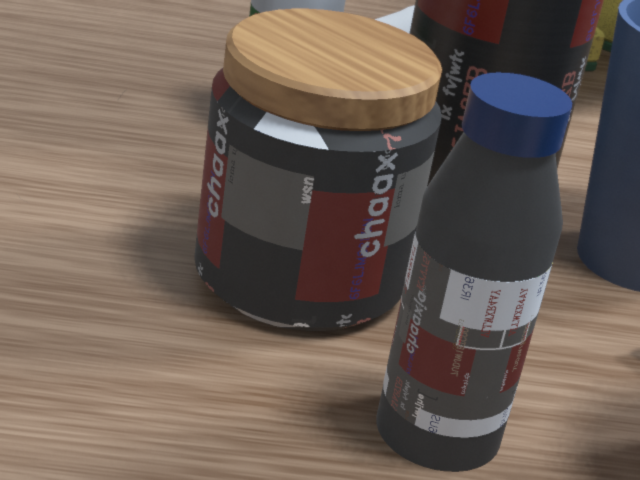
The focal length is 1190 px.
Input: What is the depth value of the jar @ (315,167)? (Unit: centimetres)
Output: 40.9 cm
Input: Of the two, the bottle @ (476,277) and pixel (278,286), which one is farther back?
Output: Pixel (278,286)
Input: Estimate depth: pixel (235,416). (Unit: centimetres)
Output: 40.3 cm
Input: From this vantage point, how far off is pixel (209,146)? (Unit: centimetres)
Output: 43.8 cm
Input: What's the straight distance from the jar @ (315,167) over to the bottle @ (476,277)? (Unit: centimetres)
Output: 8.0 cm
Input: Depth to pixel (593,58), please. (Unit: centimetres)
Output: 72.0 cm
